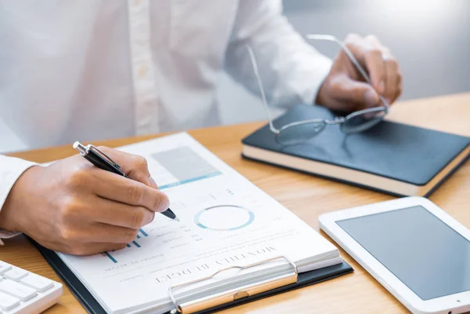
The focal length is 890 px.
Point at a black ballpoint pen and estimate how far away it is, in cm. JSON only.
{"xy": [109, 166], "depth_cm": 79.0}
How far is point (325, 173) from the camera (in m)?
0.960
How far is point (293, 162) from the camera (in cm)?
97.9
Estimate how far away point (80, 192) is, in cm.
78.5
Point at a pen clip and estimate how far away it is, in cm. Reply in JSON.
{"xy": [103, 155], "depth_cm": 79.1}
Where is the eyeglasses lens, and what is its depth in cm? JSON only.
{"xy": [299, 133], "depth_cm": 101.1}
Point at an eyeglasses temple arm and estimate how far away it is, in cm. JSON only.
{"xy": [261, 89], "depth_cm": 105.2}
